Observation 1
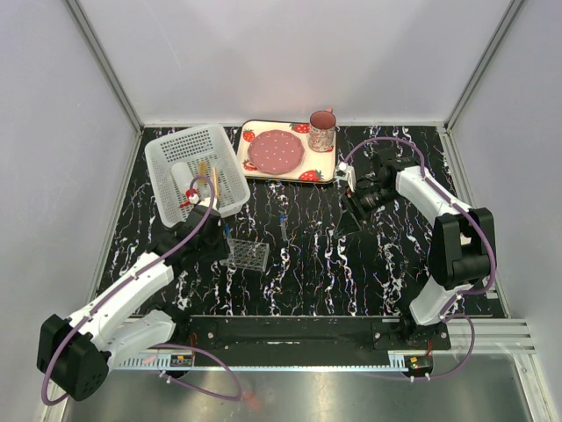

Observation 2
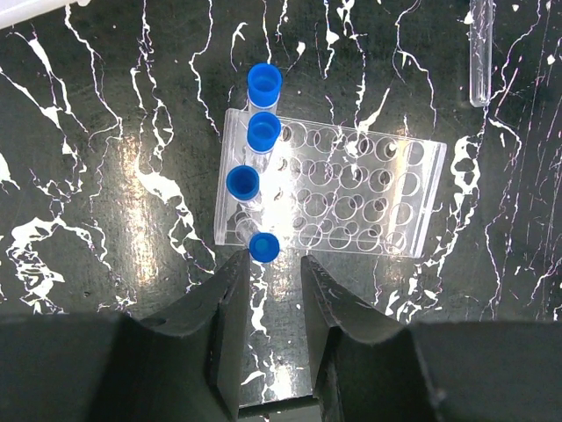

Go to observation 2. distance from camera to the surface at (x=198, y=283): 23.3 cm
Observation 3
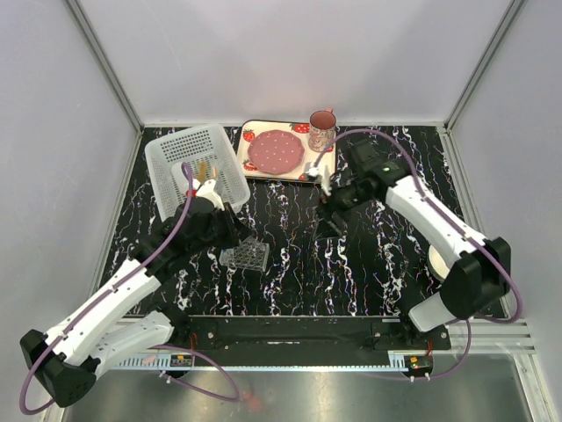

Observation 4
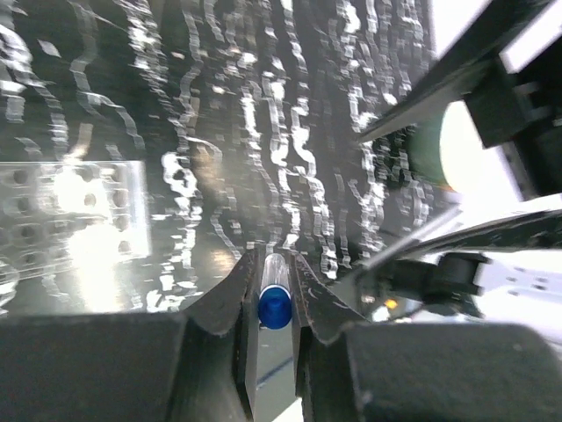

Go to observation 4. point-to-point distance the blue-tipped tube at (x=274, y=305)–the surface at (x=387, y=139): 48.9 cm
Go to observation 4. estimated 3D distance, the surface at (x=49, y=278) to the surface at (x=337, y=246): 34.0 cm
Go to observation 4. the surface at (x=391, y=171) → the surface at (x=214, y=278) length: 35.9 cm
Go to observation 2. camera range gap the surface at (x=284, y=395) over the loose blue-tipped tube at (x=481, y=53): 3.6 cm
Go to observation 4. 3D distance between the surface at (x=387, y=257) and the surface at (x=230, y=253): 30.8 cm
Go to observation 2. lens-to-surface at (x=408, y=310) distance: 27.5 cm
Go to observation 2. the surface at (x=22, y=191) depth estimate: 19.7 cm
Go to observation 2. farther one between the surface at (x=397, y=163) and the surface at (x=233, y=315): the surface at (x=397, y=163)
